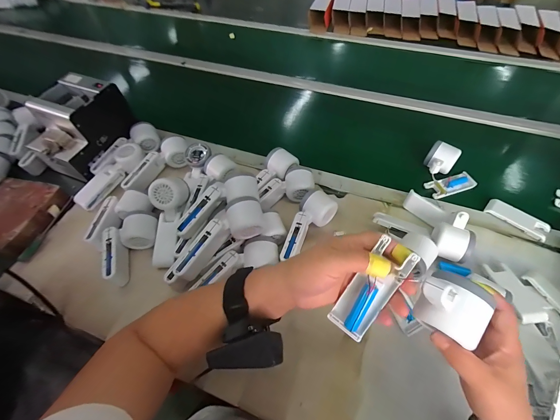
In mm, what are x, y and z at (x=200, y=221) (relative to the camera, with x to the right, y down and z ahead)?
(-136, 19, 468)

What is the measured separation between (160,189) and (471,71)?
1.174 metres

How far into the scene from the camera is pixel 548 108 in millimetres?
823

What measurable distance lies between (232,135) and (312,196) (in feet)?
2.158

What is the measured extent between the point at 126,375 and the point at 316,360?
0.248 m

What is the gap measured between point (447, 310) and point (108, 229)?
1.676ft

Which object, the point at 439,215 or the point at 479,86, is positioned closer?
the point at 439,215

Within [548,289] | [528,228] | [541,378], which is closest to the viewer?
[541,378]

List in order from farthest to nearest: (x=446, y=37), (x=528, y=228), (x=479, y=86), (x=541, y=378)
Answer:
(x=479, y=86) → (x=446, y=37) → (x=528, y=228) → (x=541, y=378)

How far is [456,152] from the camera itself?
21.22 inches

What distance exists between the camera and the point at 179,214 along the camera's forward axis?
0.509 m

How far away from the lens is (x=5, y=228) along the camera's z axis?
46.7cm

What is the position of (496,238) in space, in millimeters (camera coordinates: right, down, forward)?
(394, 52, 478)

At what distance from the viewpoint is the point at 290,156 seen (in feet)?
1.833

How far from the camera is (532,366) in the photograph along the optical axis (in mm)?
357

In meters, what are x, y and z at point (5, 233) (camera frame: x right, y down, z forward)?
(-0.451, 0.037, 0.465)

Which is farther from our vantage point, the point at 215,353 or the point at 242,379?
the point at 242,379

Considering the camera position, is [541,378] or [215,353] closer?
[215,353]

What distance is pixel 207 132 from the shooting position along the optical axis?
0.957 meters

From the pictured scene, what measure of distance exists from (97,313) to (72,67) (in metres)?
1.039

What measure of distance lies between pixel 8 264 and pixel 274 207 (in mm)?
469

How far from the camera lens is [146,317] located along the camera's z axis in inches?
12.17

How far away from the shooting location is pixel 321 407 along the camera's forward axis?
0.368m
